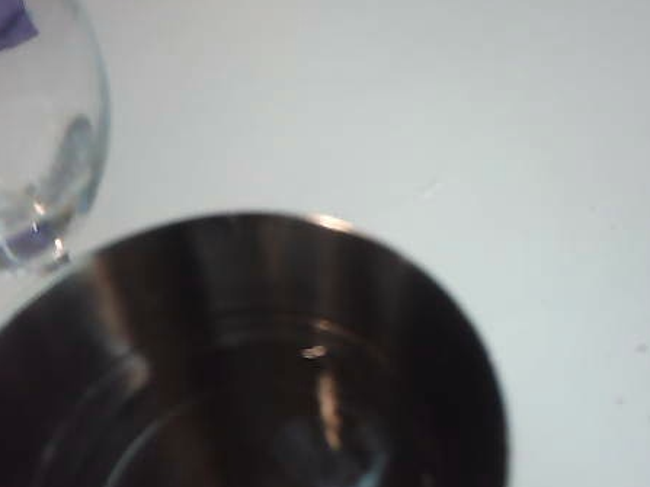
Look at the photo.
In camera coordinates, the spot at pixel (83, 319) has a depth of 22.2 centimeters.
Depth-wise, of the spot at pixel (419, 183) and the spot at pixel (377, 73), the nearer is the spot at pixel (419, 183).
Measured in 3D, the distance from the spot at pixel (419, 183) to the spot at pixel (377, 73) is 10.6 centimeters.
Relative to the camera, the spot at pixel (127, 401) sits at a depth of 22.2 centimeters.
The distance of the spot at pixel (83, 319) from the spot at pixel (578, 179) is about 22.2 centimeters.
From the camera's viewpoint, the farther of the spot at pixel (125, 169) and the spot at pixel (514, 247) is the spot at pixel (125, 169).
The spot at pixel (578, 179) appears at a camera distance of 30.6 centimeters.
